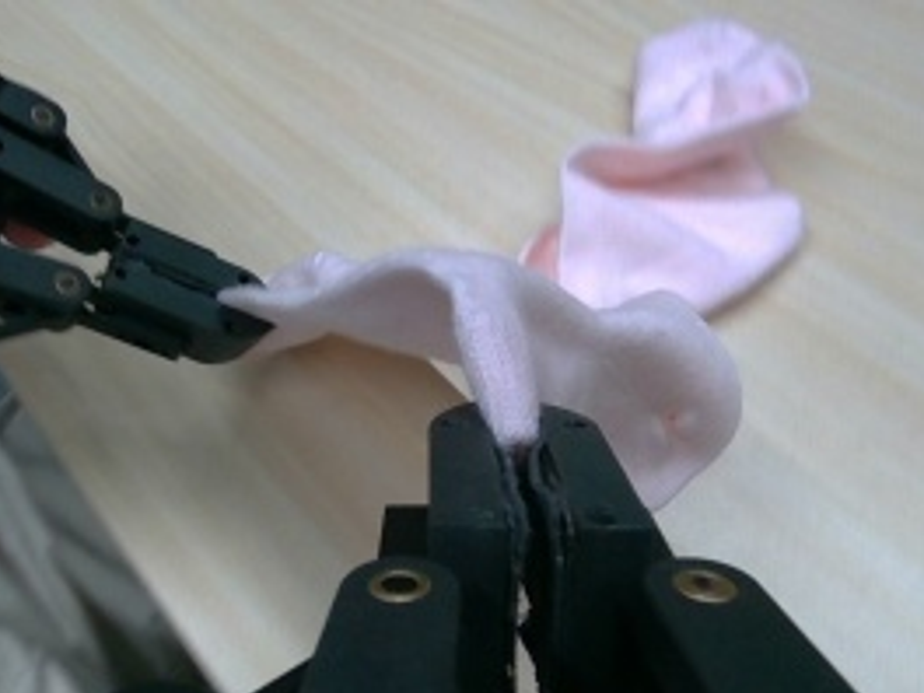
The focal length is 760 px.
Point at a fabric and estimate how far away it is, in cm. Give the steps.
Position in the image: (680, 225)
Opposite edges: (627, 137), (791, 244)
Span in pixels = √((791 − 627)² + (244 − 137)²) = 196 px
True span ≈ 5.8 cm
Depth = focal length × true span ÷ span in pixels = 760 × 5.8 ÷ 196 = 22.5 cm
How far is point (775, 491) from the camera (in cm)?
19.7
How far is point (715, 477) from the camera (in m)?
0.200
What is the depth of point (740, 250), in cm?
22.0
